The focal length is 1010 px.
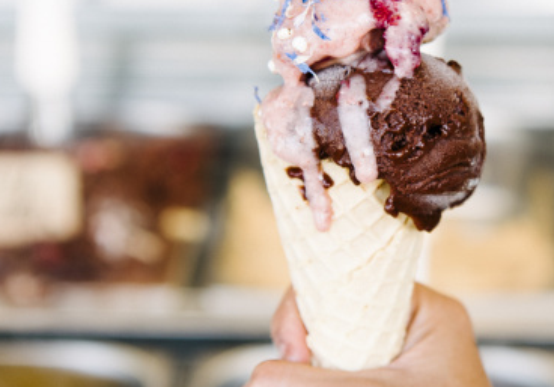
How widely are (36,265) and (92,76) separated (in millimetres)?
956

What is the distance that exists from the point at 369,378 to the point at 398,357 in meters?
0.07

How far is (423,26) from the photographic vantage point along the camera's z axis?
1.06 m

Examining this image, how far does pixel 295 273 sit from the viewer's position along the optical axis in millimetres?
1245

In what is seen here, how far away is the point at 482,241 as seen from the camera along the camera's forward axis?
3042 mm

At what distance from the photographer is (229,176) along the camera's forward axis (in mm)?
3304

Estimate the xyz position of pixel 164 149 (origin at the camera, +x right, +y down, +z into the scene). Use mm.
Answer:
(-361, -142, 3335)

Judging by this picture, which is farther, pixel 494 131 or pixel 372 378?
pixel 494 131

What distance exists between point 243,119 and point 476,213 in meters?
0.87

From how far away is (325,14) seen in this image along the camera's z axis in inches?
40.9

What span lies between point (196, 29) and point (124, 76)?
30 centimetres

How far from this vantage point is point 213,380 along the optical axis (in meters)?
2.55

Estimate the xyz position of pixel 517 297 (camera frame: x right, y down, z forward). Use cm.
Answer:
(65, 28, 271)

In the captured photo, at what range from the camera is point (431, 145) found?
3.51ft

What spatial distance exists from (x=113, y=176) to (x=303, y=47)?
7.08ft

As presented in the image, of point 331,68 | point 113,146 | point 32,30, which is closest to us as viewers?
point 331,68

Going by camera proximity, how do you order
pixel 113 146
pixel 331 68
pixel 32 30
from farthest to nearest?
1. pixel 113 146
2. pixel 32 30
3. pixel 331 68

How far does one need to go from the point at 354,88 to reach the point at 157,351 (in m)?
1.73

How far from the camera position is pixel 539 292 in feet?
9.15

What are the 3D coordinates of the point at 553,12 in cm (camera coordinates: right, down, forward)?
(89, -58, 321)

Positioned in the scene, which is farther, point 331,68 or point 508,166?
point 508,166

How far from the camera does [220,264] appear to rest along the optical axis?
297 centimetres
